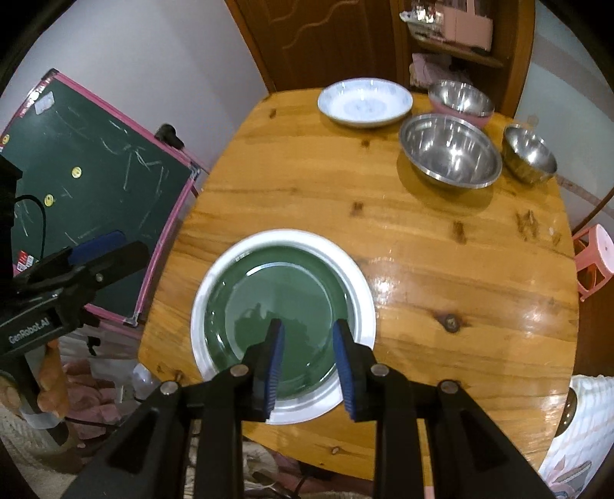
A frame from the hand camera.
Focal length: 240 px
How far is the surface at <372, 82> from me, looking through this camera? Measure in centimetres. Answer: around 36cm
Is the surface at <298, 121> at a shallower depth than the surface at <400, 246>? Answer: no
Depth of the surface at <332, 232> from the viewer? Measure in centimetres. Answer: around 29cm
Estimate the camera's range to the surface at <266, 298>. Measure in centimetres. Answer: around 27cm
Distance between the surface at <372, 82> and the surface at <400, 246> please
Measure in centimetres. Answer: around 37cm
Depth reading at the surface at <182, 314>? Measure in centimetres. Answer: around 30cm
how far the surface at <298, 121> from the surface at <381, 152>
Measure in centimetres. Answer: around 18cm
